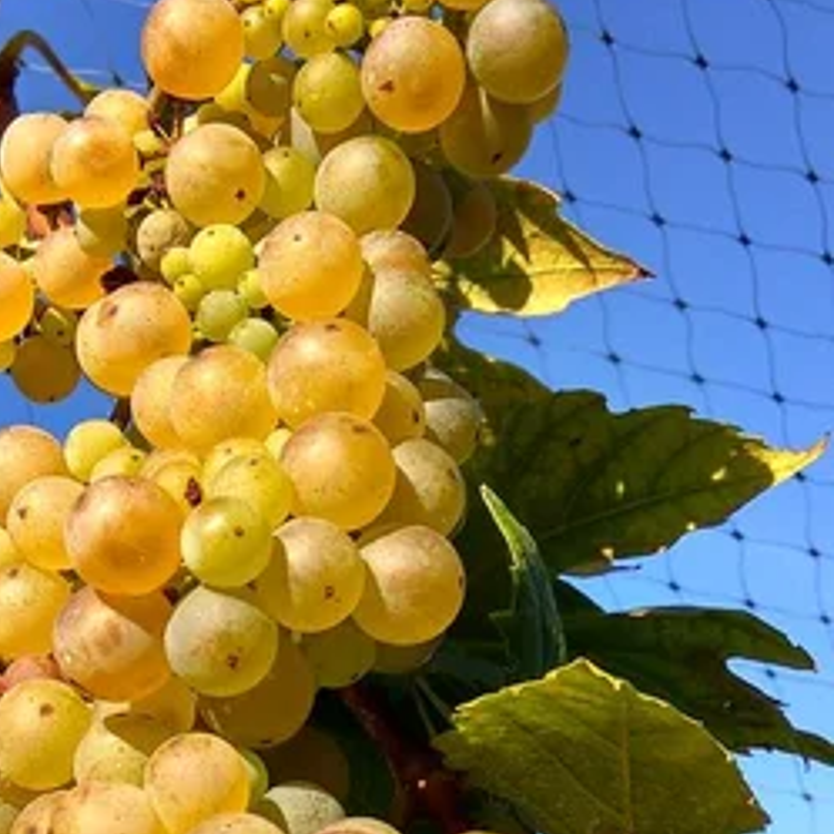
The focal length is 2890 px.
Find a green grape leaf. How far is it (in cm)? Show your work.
Pixel: (607, 467)
Edges: (483, 443), (795, 473)
Apparent size = sqrt((795 - 483)**2 + (473 - 443)**2) = 313 px
True size ~ 4.4 cm
Depth = focal length * true size / apparent size = 2890 * 4.4 / 313 = 40.6 cm
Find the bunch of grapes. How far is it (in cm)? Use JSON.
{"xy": [266, 145], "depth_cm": 37.6}
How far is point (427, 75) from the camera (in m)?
0.359
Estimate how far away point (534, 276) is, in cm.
41.8
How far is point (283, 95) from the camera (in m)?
0.374
